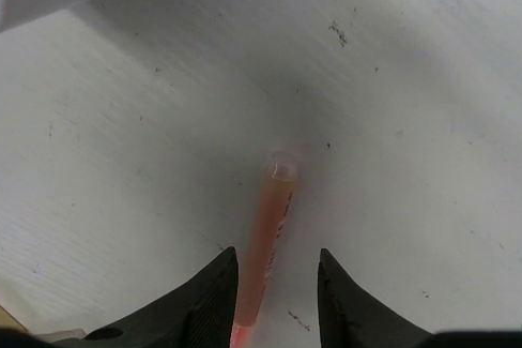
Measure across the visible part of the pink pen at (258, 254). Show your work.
Physical size ~ 1.0 cm
Opposite edges: (247, 251), (273, 258)
Size in the image = sqrt((273 - 247)**2 + (258 - 251)**2) = 27 px
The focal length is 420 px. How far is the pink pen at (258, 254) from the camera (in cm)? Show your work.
Distance = focal length * physical size / size in the image = 420 * 1.0 / 27 = 15.6 cm
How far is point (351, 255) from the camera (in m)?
0.17
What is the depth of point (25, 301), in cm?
19.5
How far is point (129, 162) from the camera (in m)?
0.15
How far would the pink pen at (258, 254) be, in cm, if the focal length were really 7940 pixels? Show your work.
Distance = focal length * physical size / size in the image = 7940 * 1.0 / 27 = 294.1 cm
